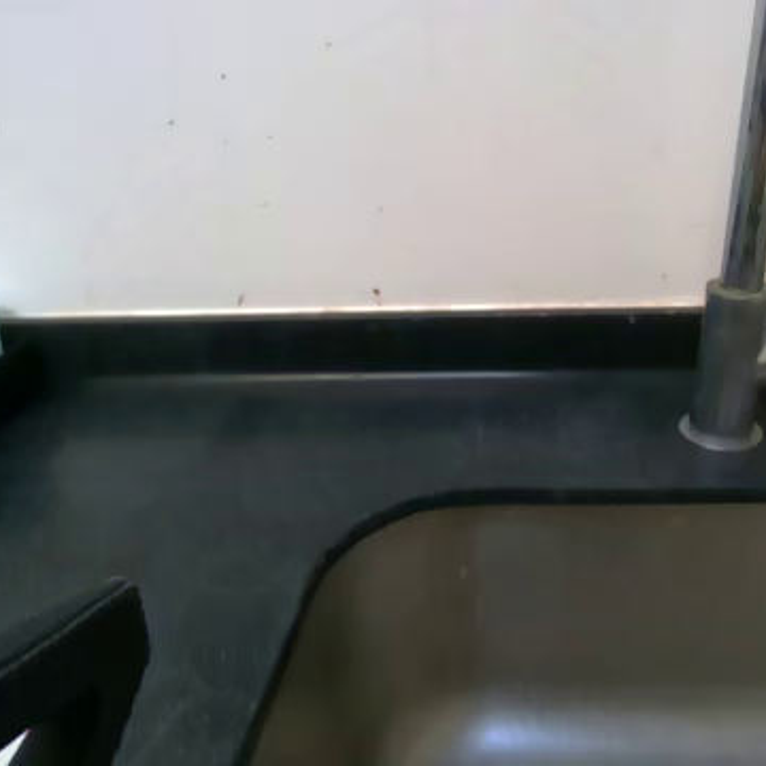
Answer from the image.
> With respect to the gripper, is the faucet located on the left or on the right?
right
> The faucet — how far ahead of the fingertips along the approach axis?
26.9 cm
